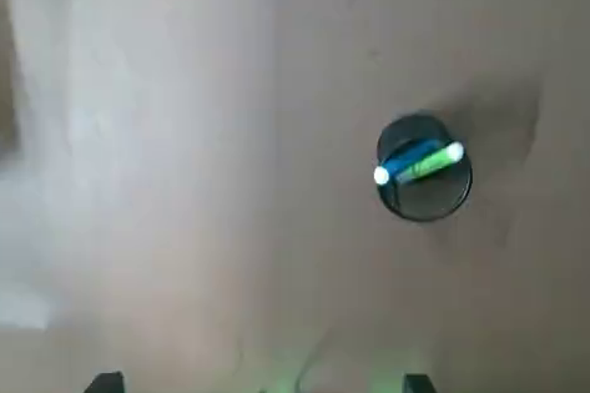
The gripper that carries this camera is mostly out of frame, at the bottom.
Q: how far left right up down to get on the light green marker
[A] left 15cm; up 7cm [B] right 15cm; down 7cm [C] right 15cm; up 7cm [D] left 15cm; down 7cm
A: [C]
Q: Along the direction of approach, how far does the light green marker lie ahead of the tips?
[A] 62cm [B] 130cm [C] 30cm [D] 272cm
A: [C]
